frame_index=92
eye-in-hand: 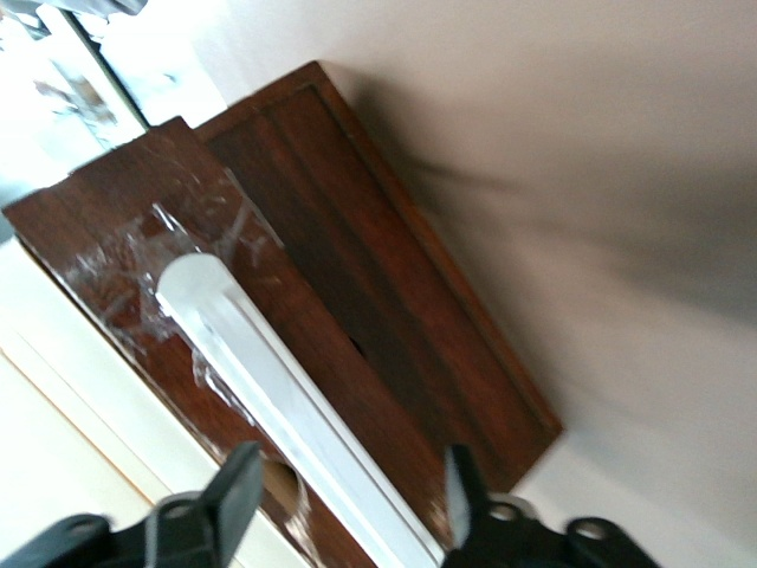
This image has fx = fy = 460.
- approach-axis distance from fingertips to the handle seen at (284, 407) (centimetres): 5.8
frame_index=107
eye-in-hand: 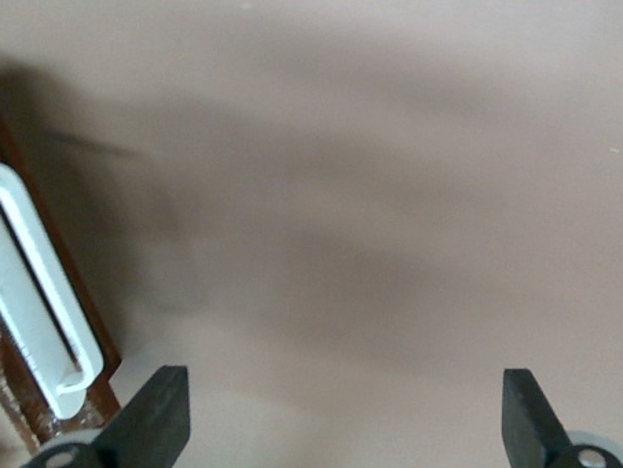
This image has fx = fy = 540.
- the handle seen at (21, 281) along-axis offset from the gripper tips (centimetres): 19.9
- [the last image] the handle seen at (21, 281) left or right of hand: left
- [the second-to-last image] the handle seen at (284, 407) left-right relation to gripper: left
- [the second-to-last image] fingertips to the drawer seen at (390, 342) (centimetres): 18.3
